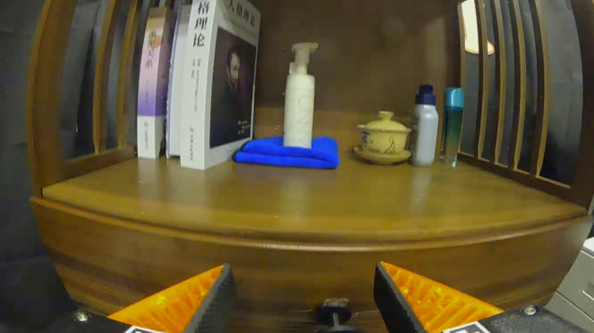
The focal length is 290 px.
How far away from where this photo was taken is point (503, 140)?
364mm

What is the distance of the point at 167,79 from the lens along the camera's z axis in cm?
35.2

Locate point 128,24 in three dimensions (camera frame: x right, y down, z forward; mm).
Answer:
(-215, -201, 283)

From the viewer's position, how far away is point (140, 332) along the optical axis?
0.071m

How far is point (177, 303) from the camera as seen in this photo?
0.107 metres

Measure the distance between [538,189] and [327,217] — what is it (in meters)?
0.277

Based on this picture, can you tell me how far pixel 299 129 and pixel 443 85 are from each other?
319 millimetres

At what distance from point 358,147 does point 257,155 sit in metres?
0.168

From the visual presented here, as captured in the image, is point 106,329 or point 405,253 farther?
point 405,253

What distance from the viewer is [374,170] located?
0.377 m

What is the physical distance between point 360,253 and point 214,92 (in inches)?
10.34

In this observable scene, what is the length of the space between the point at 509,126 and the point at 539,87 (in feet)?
0.364

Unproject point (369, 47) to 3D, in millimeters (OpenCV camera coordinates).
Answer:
(135, -250, 488)

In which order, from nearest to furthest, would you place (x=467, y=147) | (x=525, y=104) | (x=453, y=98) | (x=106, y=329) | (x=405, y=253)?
(x=106, y=329) → (x=405, y=253) → (x=525, y=104) → (x=453, y=98) → (x=467, y=147)

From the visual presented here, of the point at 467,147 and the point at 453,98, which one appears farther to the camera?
the point at 467,147

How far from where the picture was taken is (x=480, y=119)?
1.347ft

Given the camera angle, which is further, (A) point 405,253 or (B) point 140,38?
(B) point 140,38

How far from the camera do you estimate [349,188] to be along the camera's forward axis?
291mm

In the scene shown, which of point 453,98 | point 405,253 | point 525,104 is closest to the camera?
point 405,253

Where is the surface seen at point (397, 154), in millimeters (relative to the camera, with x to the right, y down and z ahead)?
(145, -18, 405)

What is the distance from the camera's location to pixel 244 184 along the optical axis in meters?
0.288

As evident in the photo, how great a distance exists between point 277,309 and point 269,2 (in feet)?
1.784

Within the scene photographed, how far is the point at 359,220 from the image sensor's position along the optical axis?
208 millimetres
